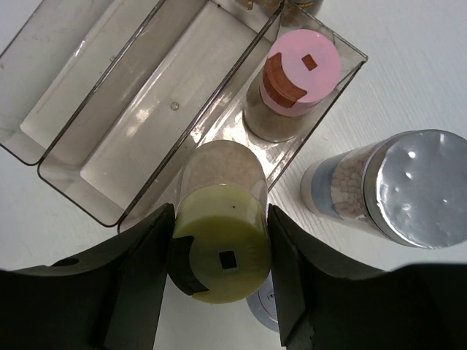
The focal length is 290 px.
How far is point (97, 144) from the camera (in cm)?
28.0
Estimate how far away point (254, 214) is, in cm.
12.9
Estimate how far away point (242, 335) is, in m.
0.28
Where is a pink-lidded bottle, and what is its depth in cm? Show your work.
Position in the image: (299, 74)
Endpoints: (265, 64), (315, 106)
Size in pixels = √((315 − 265)² + (106 − 64)²) = 65 px
True size ≈ 4.0 cm
Depth = focal length × true size ÷ size in pixels = 290 × 4.0 ÷ 65 = 17.8 cm
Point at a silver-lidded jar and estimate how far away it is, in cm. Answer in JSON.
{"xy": [398, 187], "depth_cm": 13.1}
